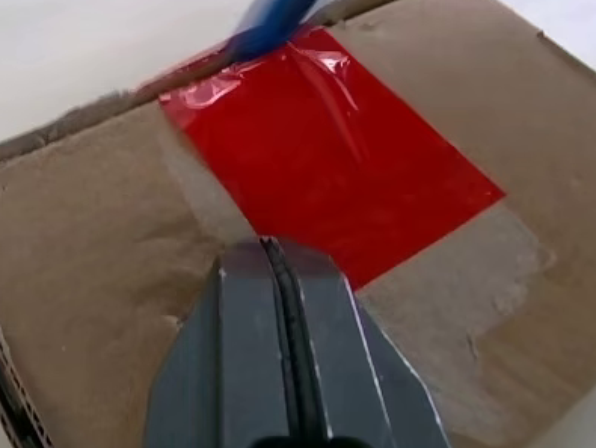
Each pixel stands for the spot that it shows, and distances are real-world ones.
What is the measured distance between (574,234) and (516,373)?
3.5cm

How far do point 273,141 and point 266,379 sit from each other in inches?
2.73

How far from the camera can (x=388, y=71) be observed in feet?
0.463

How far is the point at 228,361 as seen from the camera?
63mm

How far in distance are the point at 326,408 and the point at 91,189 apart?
0.220ft

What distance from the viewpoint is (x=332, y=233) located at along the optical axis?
0.374 ft

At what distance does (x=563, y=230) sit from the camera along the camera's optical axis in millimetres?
125

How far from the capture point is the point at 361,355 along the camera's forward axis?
68 millimetres

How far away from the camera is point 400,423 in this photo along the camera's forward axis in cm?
6.3

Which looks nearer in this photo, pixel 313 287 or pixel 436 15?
pixel 313 287

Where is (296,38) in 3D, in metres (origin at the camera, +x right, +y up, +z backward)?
(-0.001, 0.044, -0.141)

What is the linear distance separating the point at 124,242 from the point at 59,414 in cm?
3.1

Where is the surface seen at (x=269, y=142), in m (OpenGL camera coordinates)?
(-0.006, 0.017, -0.122)

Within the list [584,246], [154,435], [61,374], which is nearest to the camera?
[154,435]

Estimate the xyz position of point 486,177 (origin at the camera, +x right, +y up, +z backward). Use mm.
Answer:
(39, 10, -130)

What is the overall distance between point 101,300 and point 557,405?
0.256 feet

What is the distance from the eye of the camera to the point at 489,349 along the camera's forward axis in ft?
0.353

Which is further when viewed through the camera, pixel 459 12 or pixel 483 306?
pixel 459 12

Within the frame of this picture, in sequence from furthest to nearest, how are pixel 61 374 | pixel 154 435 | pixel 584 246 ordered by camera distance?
pixel 584 246, pixel 61 374, pixel 154 435

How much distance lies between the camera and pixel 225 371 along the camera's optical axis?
0.062 m

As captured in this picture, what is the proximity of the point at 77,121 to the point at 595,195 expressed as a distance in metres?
0.109

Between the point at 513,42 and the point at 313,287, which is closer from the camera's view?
the point at 313,287

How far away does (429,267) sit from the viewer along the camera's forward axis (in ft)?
0.372
